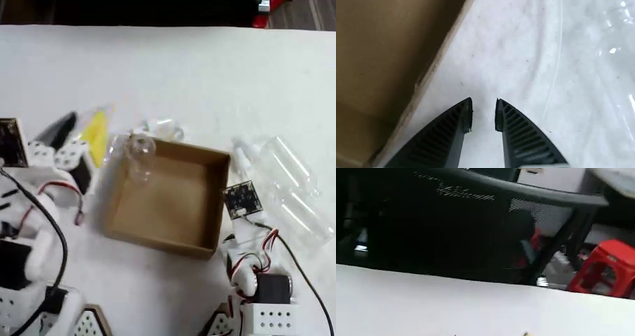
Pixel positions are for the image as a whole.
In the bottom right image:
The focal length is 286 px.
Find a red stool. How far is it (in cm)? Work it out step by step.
Position in the image: (610, 264)
Edges: (586, 259), (632, 289)
Apparent size = √((632 − 586)² + (289 − 259)²) = 55 px
Actual size ≈ 31.0 cm
Depth = focal length × actual size / apparent size = 286 × 31.0 / 55 = 161.2 cm
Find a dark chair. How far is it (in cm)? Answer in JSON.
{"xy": [454, 200], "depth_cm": 51.2}
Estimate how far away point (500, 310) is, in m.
0.478
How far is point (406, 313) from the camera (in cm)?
42.4
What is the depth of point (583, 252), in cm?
220.7
